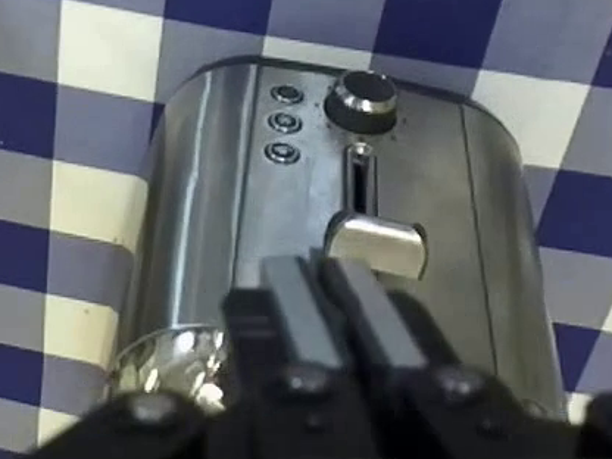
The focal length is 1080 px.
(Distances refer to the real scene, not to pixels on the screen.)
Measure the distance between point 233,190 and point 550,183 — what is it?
0.173 metres

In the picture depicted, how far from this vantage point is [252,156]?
0.395 m

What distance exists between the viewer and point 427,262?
366mm

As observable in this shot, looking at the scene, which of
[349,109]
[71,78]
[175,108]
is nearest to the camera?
[349,109]

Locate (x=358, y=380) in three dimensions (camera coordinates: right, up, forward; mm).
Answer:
(6, -20, 144)

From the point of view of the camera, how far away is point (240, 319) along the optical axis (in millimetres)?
160

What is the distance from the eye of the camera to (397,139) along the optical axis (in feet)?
1.367

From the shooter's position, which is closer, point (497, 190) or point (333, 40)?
point (497, 190)

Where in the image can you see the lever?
(377, 244)

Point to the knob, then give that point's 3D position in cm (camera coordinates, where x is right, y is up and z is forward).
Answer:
(361, 102), at (1.9, 4.7, 41.0)

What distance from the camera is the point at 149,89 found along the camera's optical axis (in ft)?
1.547

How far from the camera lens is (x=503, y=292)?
0.372 metres

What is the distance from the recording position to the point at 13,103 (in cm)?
47.6

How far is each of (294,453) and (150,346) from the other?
0.758 feet

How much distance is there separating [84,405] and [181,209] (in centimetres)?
24.0

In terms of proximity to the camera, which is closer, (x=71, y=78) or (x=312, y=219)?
(x=312, y=219)

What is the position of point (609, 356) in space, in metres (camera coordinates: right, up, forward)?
(0.141, -0.060, 0.549)

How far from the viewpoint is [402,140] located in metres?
0.417
